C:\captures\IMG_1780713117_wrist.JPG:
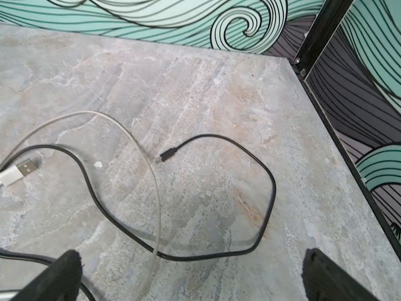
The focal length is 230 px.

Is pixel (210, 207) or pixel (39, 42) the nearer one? Pixel (210, 207) is in front.
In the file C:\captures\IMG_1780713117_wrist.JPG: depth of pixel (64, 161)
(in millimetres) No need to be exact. About 234 mm.
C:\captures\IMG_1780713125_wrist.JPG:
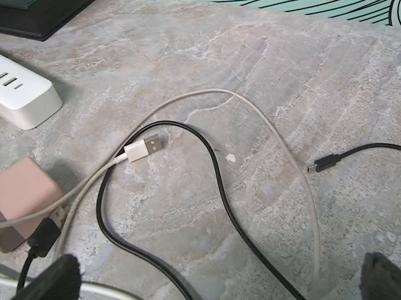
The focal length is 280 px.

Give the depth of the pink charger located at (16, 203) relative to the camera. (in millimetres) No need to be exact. Around 197 mm.
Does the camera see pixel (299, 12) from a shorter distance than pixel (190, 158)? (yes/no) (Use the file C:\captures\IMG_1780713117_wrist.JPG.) no
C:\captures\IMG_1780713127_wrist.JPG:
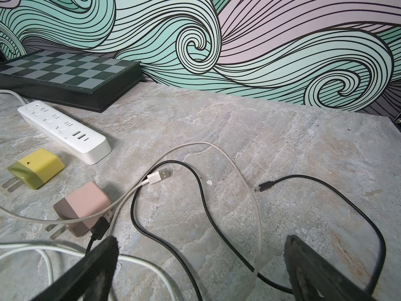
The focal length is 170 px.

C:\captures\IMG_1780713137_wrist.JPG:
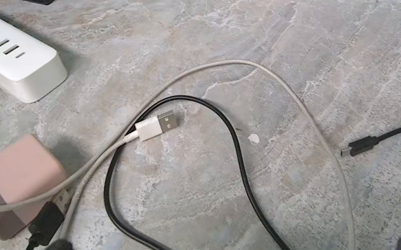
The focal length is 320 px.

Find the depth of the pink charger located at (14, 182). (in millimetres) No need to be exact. Roughly 206 mm.
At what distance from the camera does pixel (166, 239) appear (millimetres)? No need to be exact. Roughly 204 mm.
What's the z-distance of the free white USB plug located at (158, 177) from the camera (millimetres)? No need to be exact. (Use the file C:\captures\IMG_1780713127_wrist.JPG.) 234 mm or so.
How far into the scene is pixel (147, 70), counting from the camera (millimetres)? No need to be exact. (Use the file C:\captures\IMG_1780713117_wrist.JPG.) Roughly 348 mm.
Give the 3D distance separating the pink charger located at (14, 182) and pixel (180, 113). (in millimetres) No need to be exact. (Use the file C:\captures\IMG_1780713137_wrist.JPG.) roughly 113 mm
